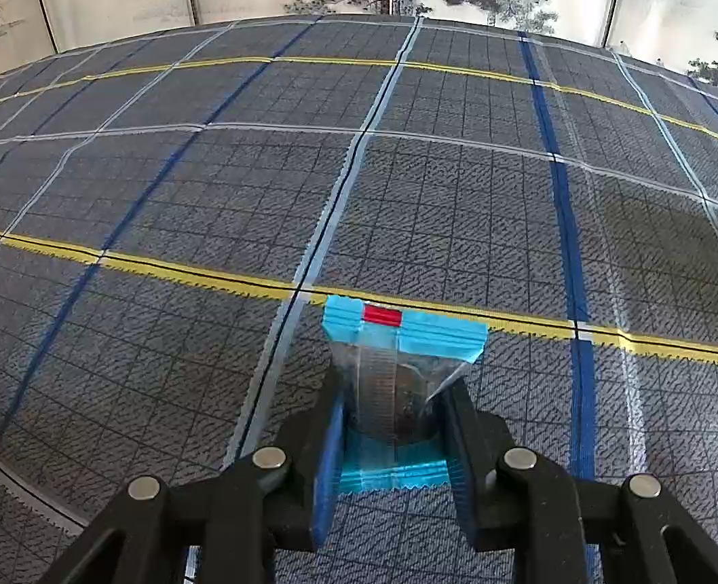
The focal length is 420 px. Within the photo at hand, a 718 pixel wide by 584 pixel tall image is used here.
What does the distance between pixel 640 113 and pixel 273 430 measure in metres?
0.320

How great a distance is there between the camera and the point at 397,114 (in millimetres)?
232

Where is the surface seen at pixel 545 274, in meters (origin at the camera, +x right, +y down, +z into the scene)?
(0.074, -0.007, 0.154)

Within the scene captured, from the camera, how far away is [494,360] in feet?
0.439

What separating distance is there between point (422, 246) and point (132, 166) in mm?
178

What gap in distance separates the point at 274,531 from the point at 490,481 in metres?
0.043

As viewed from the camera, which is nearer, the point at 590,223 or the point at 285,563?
the point at 285,563

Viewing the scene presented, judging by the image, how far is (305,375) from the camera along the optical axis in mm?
135

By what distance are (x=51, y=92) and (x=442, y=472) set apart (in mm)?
508

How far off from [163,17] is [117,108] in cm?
81.9

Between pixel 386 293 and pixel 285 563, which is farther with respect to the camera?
pixel 386 293

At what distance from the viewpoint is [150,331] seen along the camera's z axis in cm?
14.6

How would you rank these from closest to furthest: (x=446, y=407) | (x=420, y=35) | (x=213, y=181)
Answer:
1. (x=446, y=407)
2. (x=213, y=181)
3. (x=420, y=35)

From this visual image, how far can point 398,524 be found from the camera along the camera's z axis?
104mm

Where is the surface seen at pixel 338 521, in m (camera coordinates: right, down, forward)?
(-0.007, 0.065, 0.106)

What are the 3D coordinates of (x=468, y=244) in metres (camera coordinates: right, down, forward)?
(0.045, -0.019, 0.166)

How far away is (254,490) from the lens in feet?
0.235

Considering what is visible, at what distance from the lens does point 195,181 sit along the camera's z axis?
7.86 inches

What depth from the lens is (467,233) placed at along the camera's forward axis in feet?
0.557

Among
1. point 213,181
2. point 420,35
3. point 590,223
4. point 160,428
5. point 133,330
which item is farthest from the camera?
point 420,35

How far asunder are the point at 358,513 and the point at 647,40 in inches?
41.68

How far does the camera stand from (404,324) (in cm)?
10.4

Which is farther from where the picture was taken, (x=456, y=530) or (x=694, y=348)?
(x=694, y=348)
